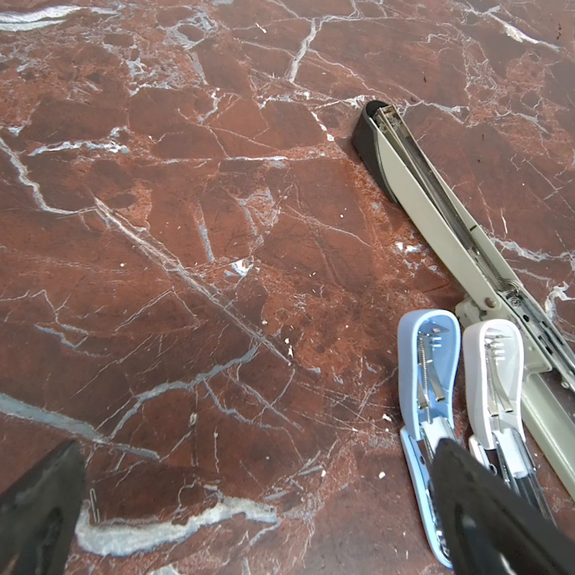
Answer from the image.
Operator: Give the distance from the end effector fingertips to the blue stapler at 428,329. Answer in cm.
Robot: 11.1
